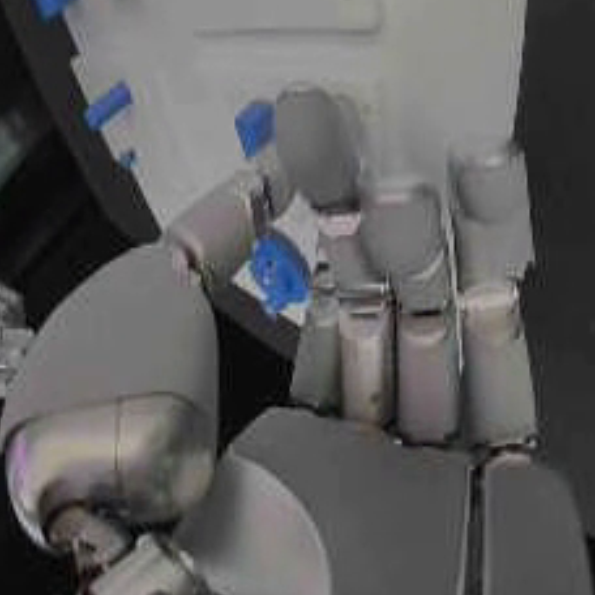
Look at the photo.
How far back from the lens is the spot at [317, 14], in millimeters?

Somewhere near 110mm.

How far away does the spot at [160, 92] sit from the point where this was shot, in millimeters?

223mm.

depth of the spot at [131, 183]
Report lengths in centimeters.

The camera is 43.5cm from the spot at [131, 183].

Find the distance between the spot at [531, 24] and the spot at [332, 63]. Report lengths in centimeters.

It's about 7.4cm.

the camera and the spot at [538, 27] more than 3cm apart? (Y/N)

Y

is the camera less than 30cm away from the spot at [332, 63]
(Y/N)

Y

